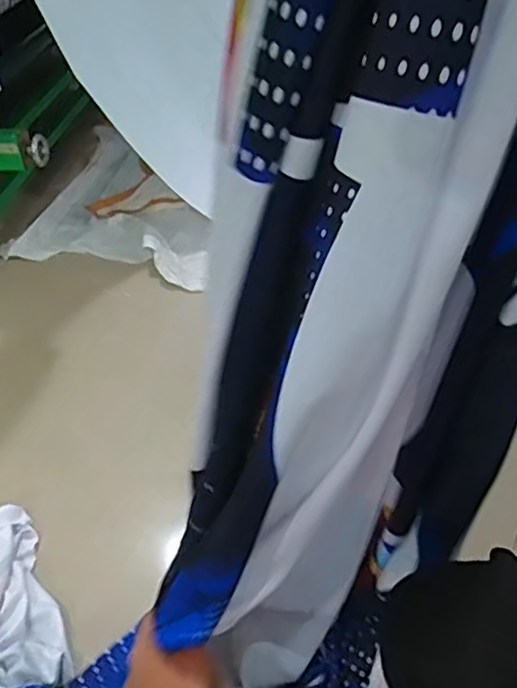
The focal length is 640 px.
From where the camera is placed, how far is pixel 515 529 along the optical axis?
0.982 metres

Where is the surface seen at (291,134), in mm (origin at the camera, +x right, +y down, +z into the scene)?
(16, -103, 315)

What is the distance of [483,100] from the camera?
0.942 feet

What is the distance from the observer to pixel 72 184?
5.926 ft

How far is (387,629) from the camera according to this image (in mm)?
466

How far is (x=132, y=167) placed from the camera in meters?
1.901

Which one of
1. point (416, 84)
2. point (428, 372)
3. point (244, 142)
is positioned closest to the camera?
point (416, 84)

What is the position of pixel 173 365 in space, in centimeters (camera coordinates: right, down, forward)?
(-19.5, 4.9, 147.2)

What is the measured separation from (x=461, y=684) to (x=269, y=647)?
0.989 feet

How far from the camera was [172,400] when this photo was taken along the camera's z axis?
4.972 ft

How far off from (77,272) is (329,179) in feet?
4.100

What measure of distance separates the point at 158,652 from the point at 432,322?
1.246 feet

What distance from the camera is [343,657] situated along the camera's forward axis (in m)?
0.738

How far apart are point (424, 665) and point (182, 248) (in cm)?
112.5

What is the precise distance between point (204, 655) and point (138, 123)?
1.094 m

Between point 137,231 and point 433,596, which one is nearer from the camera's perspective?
point 433,596

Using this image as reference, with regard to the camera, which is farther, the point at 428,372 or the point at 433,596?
the point at 428,372

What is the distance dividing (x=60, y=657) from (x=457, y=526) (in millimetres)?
552

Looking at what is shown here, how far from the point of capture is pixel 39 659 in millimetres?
810

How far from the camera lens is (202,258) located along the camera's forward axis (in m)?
1.391

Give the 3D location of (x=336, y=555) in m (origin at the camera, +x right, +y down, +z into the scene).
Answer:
(0.071, 0.196, 0.607)

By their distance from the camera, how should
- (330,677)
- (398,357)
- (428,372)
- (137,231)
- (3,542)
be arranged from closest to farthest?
(398,357), (428,372), (330,677), (3,542), (137,231)

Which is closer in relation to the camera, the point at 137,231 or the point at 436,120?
the point at 436,120
